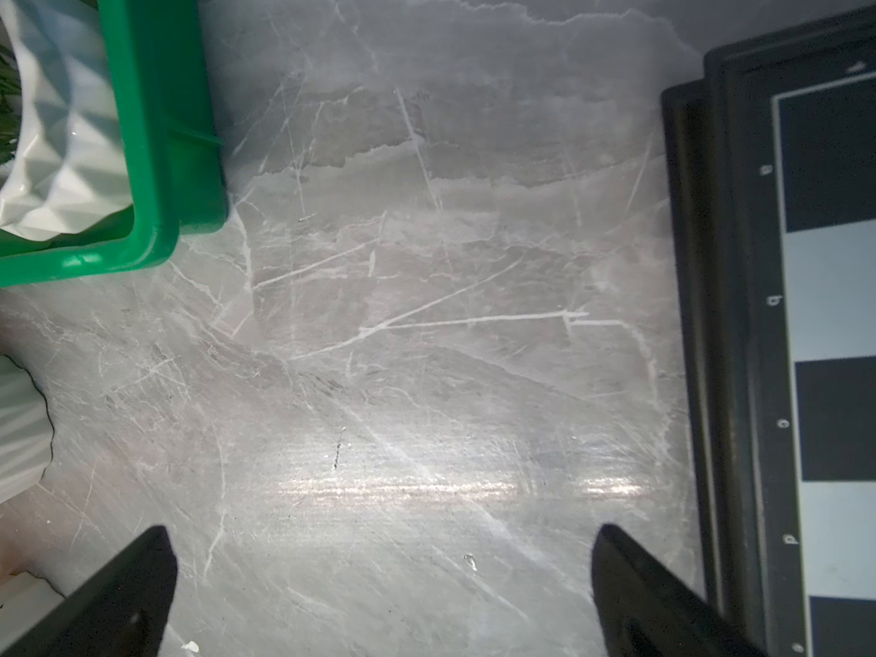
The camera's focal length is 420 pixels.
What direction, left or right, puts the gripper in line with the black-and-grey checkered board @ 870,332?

My answer: right.

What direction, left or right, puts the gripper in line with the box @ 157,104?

My answer: left.

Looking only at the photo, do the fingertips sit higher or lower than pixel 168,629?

The fingertips are higher in the photo.

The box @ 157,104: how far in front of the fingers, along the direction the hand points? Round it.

Roughly 11 centimetres ahead of the tips.

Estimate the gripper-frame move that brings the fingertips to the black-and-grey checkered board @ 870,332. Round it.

It's 14 centimetres to the right, 3 centimetres up and 4 centimetres forward in the gripper's frame.

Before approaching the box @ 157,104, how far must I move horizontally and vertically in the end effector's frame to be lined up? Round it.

Aligning the claw with the box @ 157,104 in the gripper frame takes 8 centimetres to the left and 8 centimetres up.

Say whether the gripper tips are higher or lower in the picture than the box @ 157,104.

The gripper tips are lower in the picture.

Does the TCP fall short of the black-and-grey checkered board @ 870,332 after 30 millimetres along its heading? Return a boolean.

True

